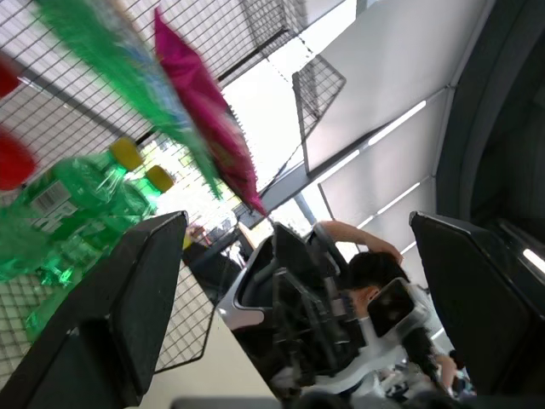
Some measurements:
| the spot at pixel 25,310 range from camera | 11.6 inches |
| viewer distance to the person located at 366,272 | 10.8 inches |
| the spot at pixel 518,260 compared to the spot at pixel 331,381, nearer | the spot at pixel 518,260 |
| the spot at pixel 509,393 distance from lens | 2.5 inches |
